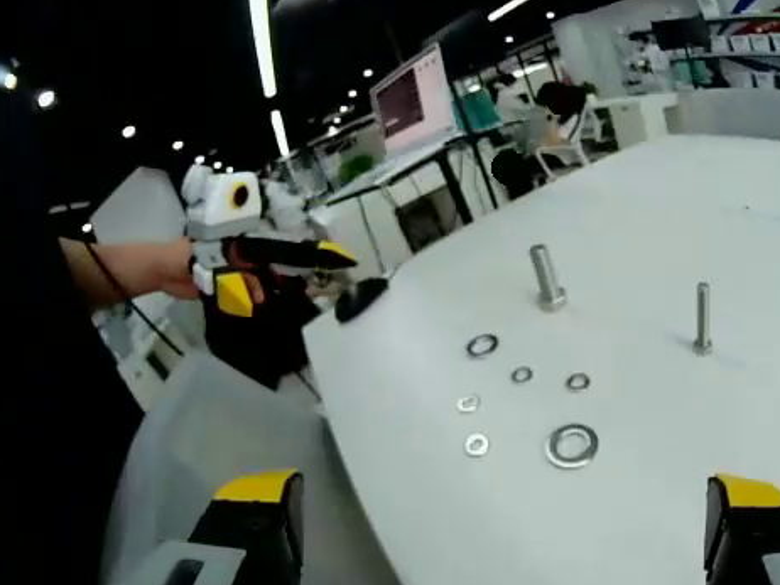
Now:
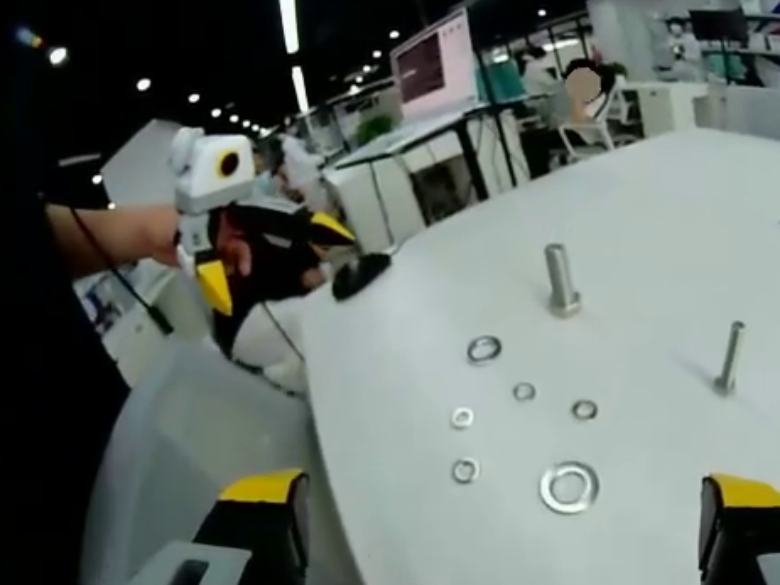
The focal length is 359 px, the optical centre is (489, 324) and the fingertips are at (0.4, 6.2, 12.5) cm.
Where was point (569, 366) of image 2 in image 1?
[561, 349]
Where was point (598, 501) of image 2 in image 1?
[598, 455]
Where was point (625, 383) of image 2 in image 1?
[613, 357]
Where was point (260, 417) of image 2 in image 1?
[275, 430]
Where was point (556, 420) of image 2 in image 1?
[553, 393]
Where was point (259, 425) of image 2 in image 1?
[273, 437]
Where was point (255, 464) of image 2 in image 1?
[257, 467]
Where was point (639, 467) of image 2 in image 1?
[632, 425]
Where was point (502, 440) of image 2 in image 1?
[505, 418]
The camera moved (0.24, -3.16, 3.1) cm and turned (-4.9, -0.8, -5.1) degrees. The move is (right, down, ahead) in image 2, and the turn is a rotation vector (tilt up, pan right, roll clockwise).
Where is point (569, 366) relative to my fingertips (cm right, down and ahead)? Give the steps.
In image 1: (561, 349)
Lens distortion: small
Corrected for the turn = (561, 349) rotated by (4.9, 0.8, 5.1) degrees = (565, 325)
Parallax in y = 325 - 366 = -41 px
Pixels from centre = 325 - 324 = 1 px
Depth = (focal length * move down - pixels from centre * move ahead) / parallax = (359 * (-3.16) - 1 * 3.1) / (-41) = (-1134.44 - 3.1) / (-41) = -1137.54 / (-41) = 27.7 cm
Right of the camera ~ 6.3 cm
Down from the camera ~ 3.3 cm
From the fingertips = (right, down, depth) - fingertips = (6.3, 3.3, 27.7) - (0.4, 6.2, 12.5) = (5.9, -2.9, 15.2) cm
Between the fingers? no
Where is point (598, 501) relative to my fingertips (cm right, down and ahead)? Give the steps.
In image 1: (598, 455)
Lens distortion: too large to triangulate
Depth by eye ~ 18.3 cm
Right of the camera ~ 6.3 cm
Down from the camera ~ 10.3 cm
From the fingertips = (right, down, depth) - fingertips = (6.3, 10.3, 18.3) - (0.4, 6.2, 12.5) = (5.9, 4.1, 5.8) cm
Between the fingers? no
